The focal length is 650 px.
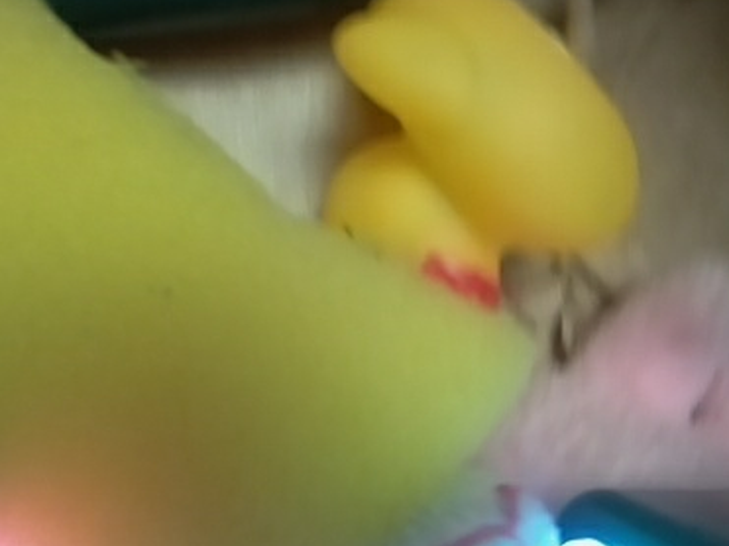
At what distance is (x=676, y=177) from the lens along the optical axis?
0.091m

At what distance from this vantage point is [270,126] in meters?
0.079

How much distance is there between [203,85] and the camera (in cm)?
7.8

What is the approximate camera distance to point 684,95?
0.302 feet

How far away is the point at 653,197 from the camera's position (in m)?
0.090

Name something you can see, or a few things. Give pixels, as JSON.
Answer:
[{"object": "small yellow duck", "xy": [494, 130]}, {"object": "yellow sponge", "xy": [116, 344]}]

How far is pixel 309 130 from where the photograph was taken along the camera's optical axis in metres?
0.080

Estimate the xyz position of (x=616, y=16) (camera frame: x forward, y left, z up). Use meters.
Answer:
(0.091, -0.034, 0.034)

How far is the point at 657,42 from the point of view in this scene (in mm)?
92

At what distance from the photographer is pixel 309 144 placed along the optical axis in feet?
0.261
